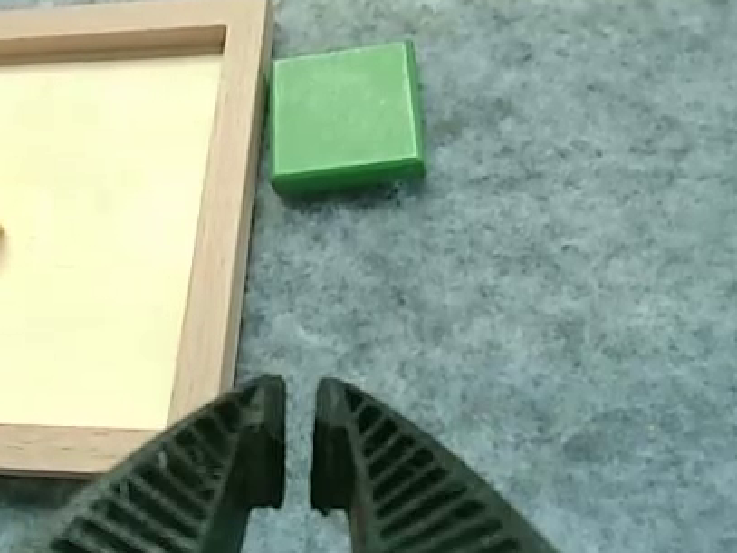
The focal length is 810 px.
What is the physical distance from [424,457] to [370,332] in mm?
68

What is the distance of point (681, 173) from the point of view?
0.179 m

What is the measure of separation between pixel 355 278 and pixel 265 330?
0.076 ft

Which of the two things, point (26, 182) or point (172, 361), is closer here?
point (172, 361)

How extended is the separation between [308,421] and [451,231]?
0.052m

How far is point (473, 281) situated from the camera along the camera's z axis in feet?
0.578

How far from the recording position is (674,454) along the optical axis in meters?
0.157

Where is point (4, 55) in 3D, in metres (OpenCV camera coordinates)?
(-0.097, -0.059, 0.214)

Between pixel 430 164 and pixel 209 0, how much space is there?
0.072m

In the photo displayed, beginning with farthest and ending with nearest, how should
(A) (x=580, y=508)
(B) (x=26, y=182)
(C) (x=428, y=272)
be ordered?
(B) (x=26, y=182) → (C) (x=428, y=272) → (A) (x=580, y=508)

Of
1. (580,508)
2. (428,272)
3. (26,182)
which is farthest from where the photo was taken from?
(26,182)

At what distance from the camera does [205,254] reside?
178mm

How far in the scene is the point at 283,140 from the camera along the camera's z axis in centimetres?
18.5

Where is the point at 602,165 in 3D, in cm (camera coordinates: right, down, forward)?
(5.2, -2.5, 18.3)

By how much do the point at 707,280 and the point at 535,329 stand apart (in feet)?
0.117

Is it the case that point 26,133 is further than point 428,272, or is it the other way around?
point 26,133

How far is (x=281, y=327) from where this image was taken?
0.586 ft

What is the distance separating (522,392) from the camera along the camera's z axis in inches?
6.49

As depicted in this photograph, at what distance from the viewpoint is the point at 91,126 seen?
20.4cm

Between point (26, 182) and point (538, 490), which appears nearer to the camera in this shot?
point (538, 490)

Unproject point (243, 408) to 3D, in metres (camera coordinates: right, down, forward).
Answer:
(-0.018, 0.019, 0.117)

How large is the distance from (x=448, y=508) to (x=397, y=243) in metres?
0.091

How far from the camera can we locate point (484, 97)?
193 millimetres
